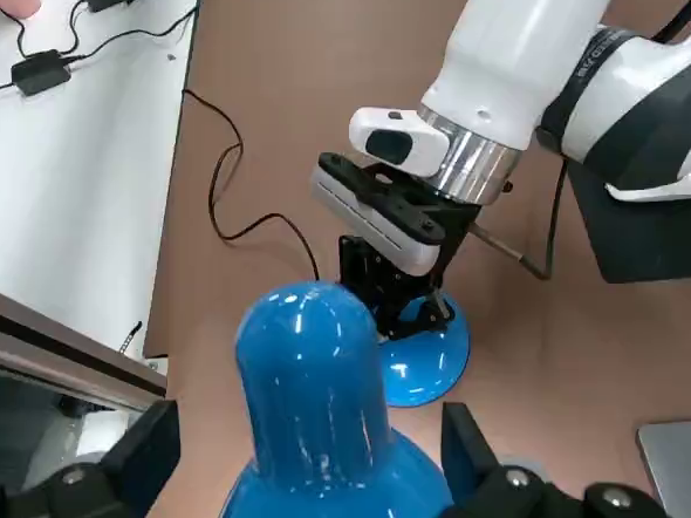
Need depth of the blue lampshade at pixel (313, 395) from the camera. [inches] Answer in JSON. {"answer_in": 5.8}
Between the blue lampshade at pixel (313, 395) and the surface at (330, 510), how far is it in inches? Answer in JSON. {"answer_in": 1.7}
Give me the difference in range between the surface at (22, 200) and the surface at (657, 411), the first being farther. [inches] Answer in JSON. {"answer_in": 9.8}
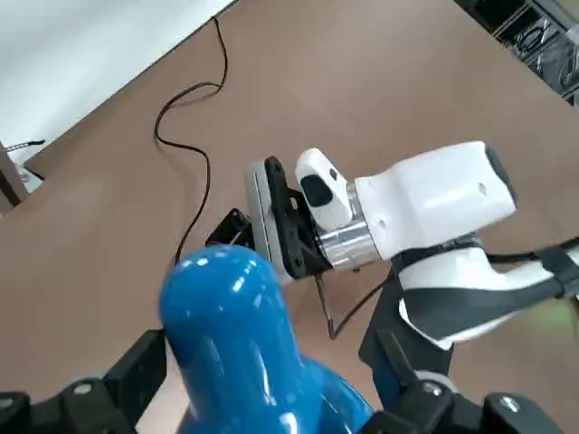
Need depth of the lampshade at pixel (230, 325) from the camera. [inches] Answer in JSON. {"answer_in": 4.8}
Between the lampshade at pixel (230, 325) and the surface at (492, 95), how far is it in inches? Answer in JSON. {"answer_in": 43.6}
